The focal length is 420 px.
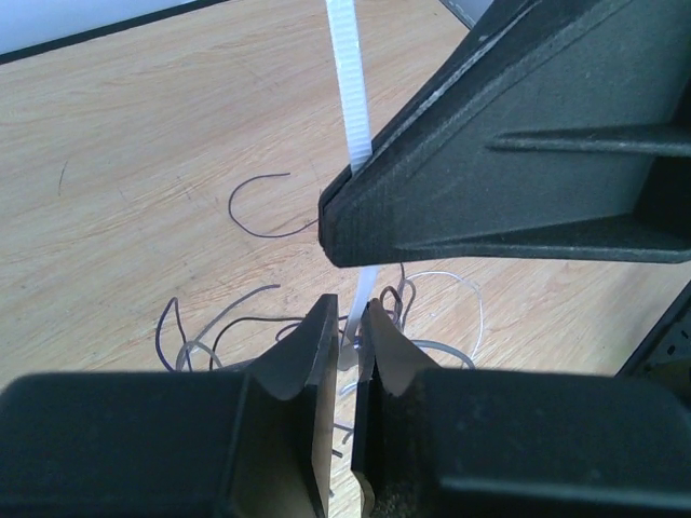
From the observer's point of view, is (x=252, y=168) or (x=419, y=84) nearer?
(x=252, y=168)

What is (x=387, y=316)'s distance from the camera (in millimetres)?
119

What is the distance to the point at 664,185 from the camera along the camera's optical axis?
0.296 ft

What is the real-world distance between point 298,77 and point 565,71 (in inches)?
21.40

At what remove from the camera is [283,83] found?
554mm

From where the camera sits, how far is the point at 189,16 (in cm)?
56.4

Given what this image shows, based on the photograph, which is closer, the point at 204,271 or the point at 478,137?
the point at 478,137

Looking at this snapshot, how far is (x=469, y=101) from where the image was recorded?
0.074 m

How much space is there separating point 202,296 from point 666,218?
0.394m

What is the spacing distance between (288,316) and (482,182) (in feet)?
1.198

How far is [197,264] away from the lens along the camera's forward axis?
43.1cm

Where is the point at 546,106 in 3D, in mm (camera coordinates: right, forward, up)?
(37, 78, 29)

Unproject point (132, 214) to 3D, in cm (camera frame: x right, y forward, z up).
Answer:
(-22.2, 43.7, 4.8)

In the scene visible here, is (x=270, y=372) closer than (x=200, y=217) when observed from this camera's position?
Yes

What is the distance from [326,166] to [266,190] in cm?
8.2

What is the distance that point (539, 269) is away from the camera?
0.525 meters

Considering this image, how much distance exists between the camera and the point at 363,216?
0.268 ft

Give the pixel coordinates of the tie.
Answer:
[347, 75]
